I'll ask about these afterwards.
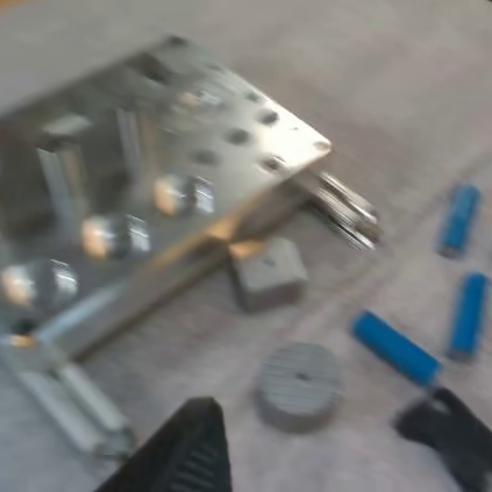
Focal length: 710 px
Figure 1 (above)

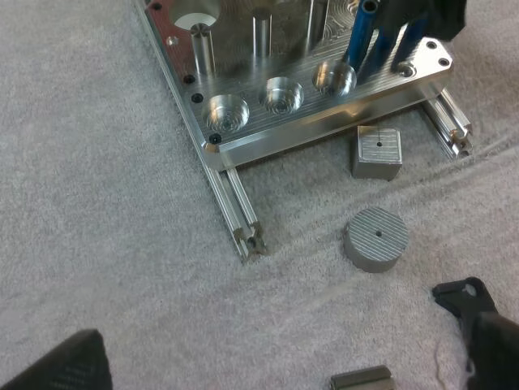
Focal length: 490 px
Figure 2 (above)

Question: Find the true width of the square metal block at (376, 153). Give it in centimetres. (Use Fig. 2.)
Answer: 4.4

